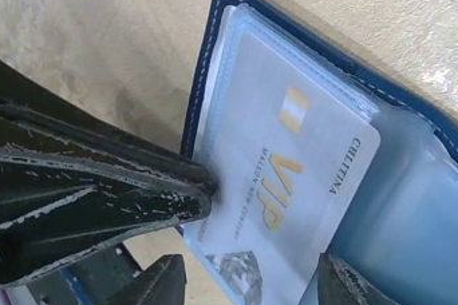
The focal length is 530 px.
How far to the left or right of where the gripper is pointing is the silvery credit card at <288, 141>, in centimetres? right: 1.1 centimetres
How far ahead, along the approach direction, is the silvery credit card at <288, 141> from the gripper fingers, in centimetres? around 2.5 centimetres
